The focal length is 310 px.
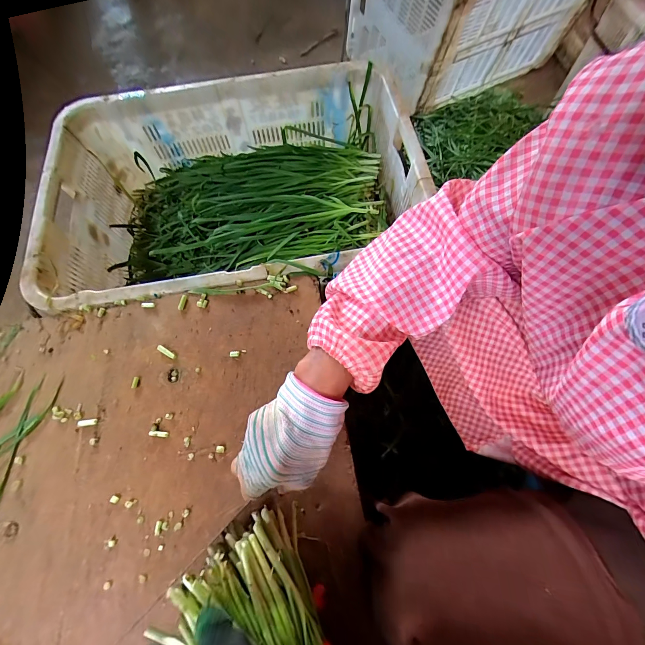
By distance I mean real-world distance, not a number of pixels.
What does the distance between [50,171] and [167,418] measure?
0.515m

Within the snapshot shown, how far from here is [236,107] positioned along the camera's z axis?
2.152 ft

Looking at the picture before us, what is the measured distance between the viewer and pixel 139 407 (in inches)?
15.77

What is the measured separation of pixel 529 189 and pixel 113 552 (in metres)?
0.522

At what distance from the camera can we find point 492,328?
15.63 inches

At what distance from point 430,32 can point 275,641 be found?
4.441 ft

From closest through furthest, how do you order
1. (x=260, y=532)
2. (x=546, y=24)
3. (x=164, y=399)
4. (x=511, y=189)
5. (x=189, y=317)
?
(x=511, y=189) → (x=260, y=532) → (x=164, y=399) → (x=189, y=317) → (x=546, y=24)

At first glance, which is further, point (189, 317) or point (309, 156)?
point (309, 156)

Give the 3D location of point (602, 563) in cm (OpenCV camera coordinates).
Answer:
(23.9, 20.5, 26.9)

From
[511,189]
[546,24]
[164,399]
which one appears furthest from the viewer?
[546,24]

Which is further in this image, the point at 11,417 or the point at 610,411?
the point at 11,417

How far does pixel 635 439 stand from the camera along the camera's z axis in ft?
0.605

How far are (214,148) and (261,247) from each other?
0.344 metres

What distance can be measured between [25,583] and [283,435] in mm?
347

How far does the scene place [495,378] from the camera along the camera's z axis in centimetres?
40.7

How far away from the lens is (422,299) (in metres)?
0.314

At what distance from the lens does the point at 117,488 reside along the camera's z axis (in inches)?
14.52

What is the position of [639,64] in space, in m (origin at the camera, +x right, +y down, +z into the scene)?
(0.163, -0.132, 0.160)

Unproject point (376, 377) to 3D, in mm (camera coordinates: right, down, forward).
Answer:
(51, 52, 296)

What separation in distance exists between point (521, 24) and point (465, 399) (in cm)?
130.1

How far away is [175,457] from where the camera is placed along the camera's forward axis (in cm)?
37.9

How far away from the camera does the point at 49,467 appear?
37.9 centimetres
